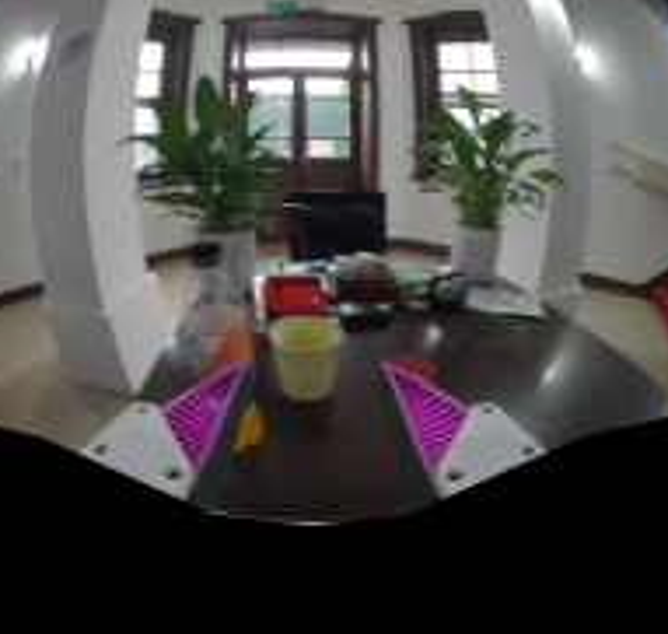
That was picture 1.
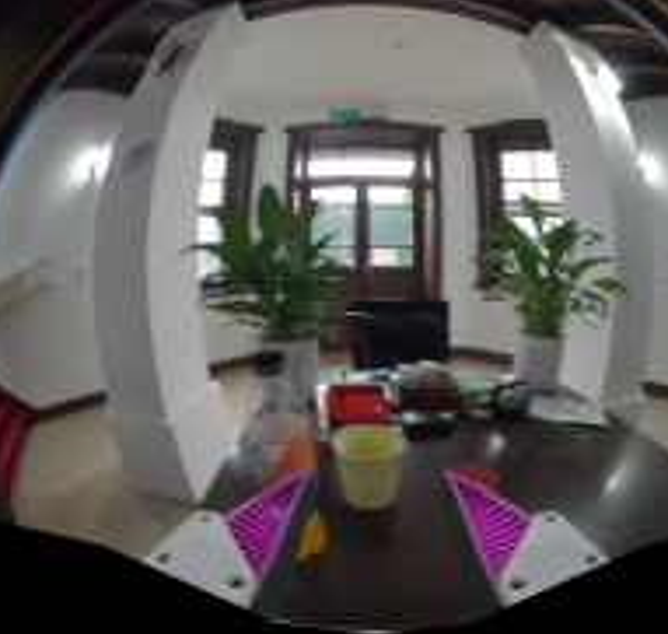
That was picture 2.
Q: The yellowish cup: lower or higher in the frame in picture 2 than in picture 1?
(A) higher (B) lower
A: (B)
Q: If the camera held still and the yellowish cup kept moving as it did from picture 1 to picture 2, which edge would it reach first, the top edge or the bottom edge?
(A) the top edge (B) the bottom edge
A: (B)
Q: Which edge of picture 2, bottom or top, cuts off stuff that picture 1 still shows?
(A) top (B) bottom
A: (B)
